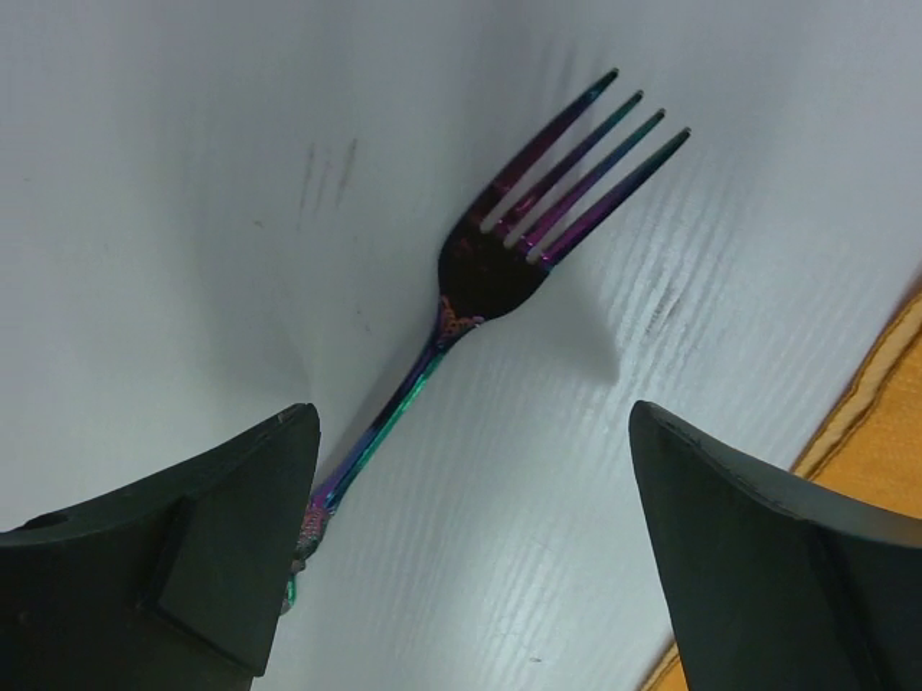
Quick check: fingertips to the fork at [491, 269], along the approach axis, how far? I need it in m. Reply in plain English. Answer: The approach depth from the fingertips to the fork at [491, 269] is about 0.023 metres.
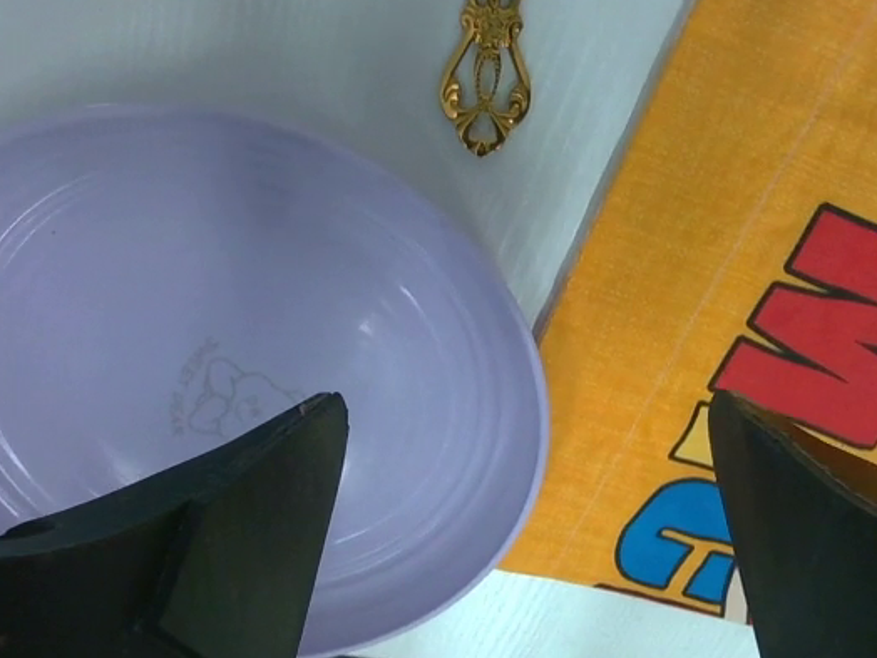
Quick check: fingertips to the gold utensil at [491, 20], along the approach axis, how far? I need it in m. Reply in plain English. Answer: The approach depth from the fingertips to the gold utensil at [491, 20] is about 0.092 metres.
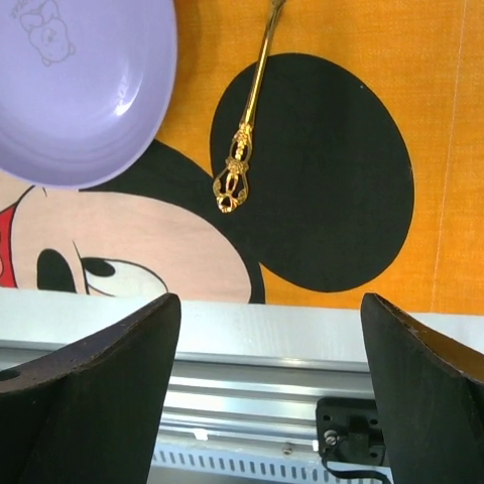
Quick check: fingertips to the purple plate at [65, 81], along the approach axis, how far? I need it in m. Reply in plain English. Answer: The approach depth from the fingertips to the purple plate at [65, 81] is about 0.175 metres.
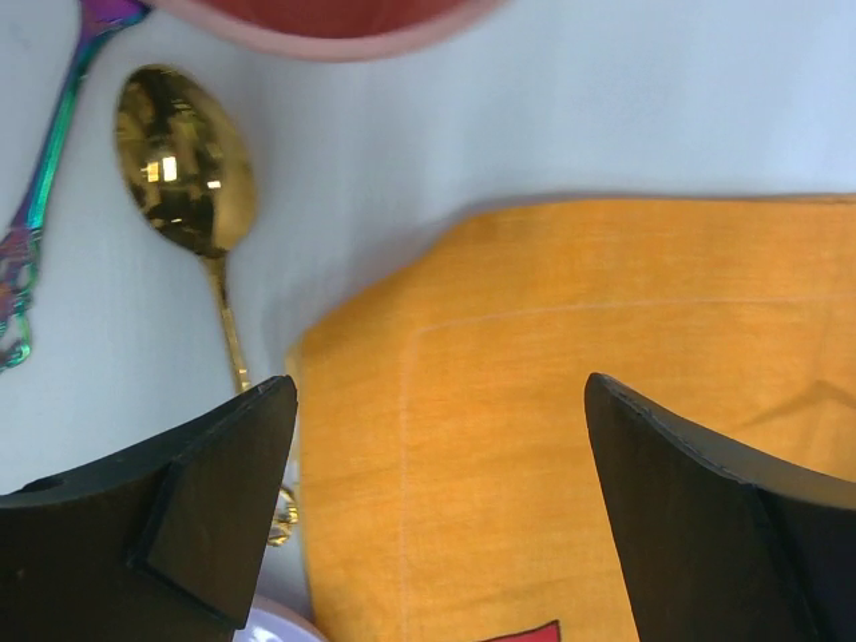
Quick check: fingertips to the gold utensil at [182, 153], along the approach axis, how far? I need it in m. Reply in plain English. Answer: The approach depth from the fingertips to the gold utensil at [182, 153] is about 0.062 metres.
